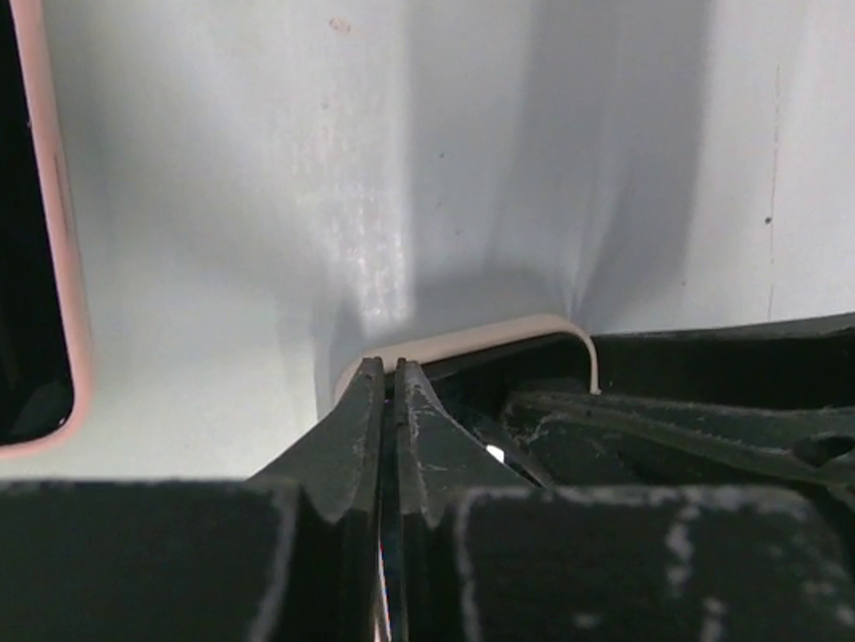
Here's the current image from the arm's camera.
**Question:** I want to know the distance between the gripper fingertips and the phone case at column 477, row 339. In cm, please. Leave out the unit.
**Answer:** 3.0

